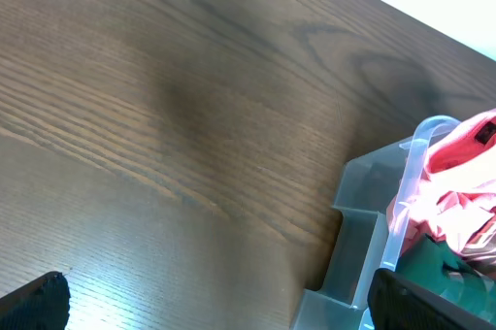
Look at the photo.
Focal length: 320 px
Is the gripper to the left of the container @ <333, 325> in the image? Answer: Yep.
Exercise: find the lateral displacement from the fingertips to the pink garment @ <472, 170>. Answer: 20.4cm right.
As viewed from the wrist camera, by how much is the container @ <333, 325> above or below the gripper's line? Answer: 19.8cm down.
Along the gripper's pointing direction, would the container @ <333, 325> lie beyond a 20cm advance? Answer: Nope.
